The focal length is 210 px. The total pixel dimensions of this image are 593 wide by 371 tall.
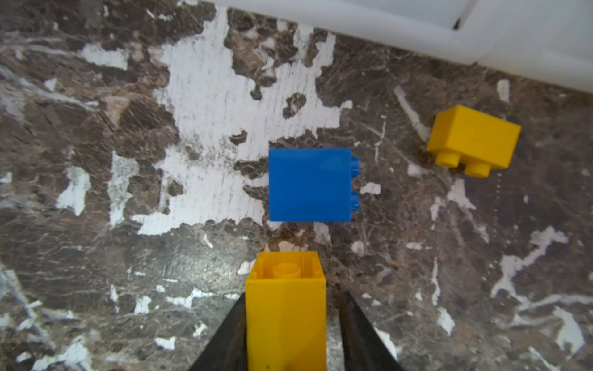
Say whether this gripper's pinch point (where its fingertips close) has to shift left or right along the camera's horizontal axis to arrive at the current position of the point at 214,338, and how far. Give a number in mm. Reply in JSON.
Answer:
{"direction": "left", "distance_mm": 26}

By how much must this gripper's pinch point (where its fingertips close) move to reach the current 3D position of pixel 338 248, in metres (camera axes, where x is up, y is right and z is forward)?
(0.018, 0.025, 0.020)

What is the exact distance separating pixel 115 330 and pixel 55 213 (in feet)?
0.221

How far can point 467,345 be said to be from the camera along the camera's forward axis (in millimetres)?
117

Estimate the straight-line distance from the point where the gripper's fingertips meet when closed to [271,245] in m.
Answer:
0.030

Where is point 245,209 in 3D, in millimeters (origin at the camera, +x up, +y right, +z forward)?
(-12, -26, 112)

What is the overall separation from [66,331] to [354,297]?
0.159 metres

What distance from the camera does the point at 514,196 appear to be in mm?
114

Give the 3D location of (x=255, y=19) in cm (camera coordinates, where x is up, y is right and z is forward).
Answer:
(8.0, -2.0, 10.8)

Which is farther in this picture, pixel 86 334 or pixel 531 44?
pixel 86 334

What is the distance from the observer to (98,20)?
0.351 ft

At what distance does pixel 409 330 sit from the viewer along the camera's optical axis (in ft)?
0.382

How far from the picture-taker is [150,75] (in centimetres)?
10.8

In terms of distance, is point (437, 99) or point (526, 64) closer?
point (526, 64)

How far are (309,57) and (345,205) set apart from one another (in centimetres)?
7.4

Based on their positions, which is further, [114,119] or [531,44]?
[114,119]

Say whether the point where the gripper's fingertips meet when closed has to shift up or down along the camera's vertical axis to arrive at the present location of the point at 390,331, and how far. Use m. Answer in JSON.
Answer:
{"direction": "down", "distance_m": 0.026}

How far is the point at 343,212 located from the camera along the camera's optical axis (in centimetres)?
9.7

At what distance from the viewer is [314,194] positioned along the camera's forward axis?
9.7 cm

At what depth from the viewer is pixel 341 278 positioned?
11.5 cm

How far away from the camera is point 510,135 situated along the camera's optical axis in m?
0.096

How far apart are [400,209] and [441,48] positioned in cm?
7.0

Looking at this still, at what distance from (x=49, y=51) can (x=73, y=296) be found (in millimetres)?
121

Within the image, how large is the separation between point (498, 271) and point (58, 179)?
0.796 ft

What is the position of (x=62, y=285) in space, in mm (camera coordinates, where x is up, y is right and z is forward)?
(-51, -126, 113)
